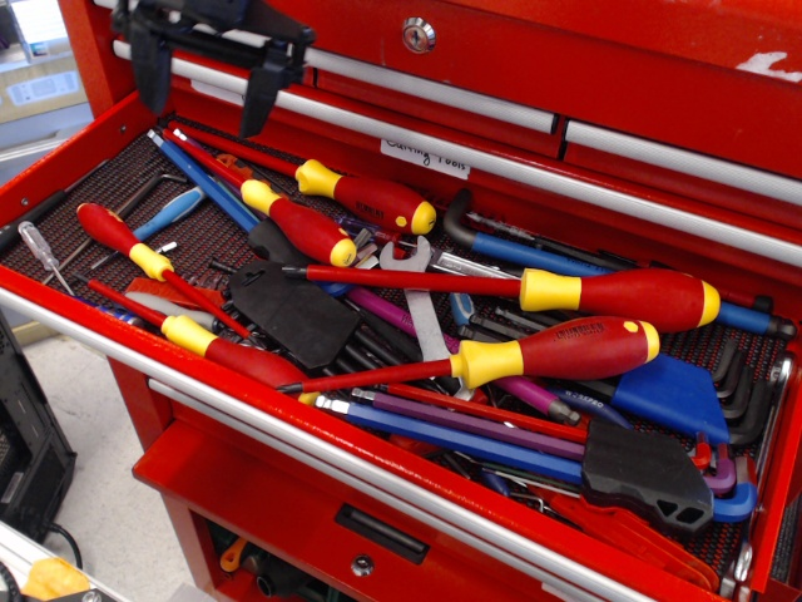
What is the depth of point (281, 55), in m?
0.396
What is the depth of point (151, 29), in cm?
38.6
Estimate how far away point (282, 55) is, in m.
0.396
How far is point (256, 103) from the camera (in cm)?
40.8
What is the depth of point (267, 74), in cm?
39.5
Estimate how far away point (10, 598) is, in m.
0.258
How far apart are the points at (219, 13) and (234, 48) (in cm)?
2.6
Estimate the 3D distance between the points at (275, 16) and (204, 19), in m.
0.038
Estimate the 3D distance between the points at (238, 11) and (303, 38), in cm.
3.5
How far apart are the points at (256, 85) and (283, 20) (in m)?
0.036
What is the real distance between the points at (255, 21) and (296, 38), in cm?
2.2
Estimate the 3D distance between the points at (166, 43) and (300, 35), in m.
0.070
